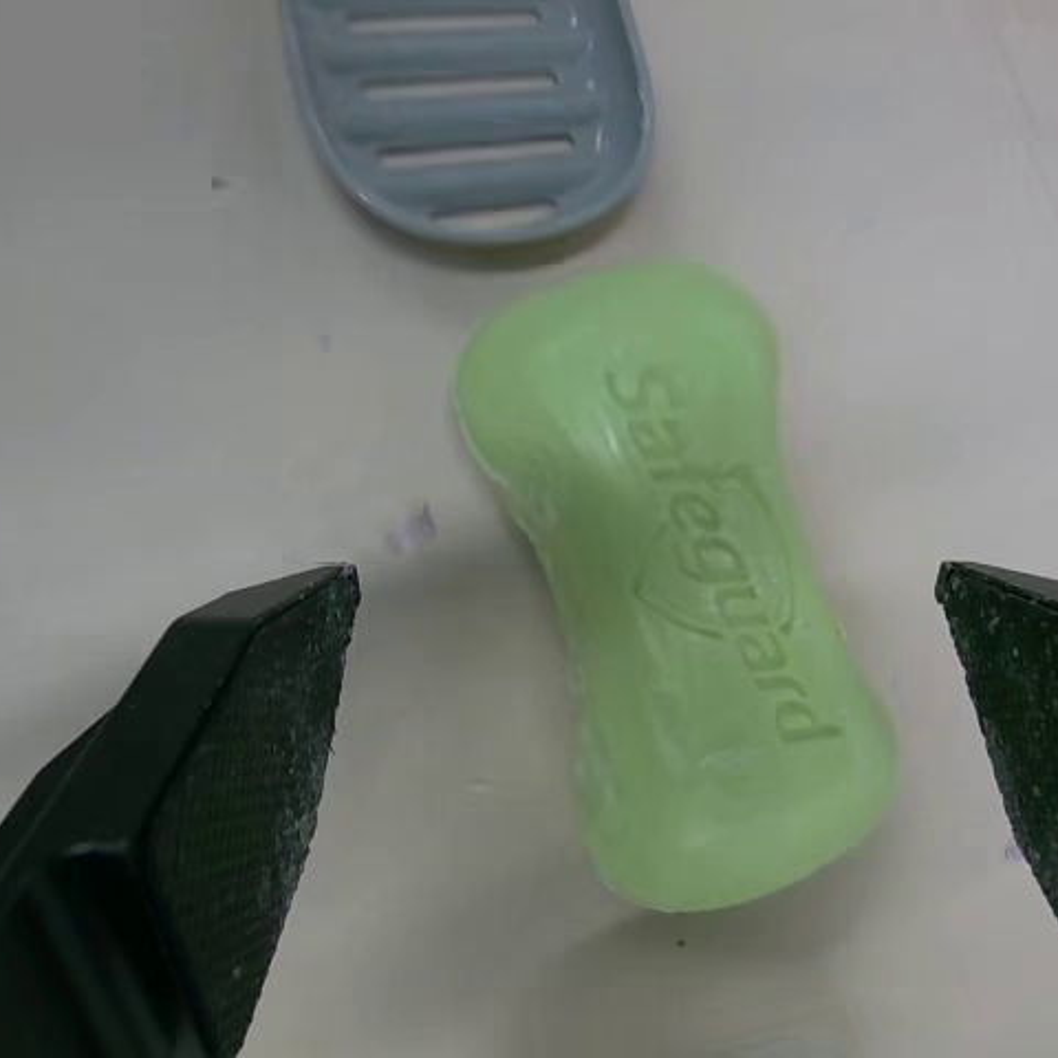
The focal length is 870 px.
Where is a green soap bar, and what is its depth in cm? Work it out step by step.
Pixel: (673, 587)
Endpoints: (584, 278), (772, 893)
Size in pixels = √((772 − 584)² + (893 − 278)²) = 643 px
Real size ≈ 9.1 cm
Distance = focal length × real size ÷ size in pixels = 870 × 9.1 ÷ 643 = 12.3 cm
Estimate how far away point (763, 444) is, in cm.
12.7
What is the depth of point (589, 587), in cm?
11.8
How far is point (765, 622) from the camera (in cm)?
11.8
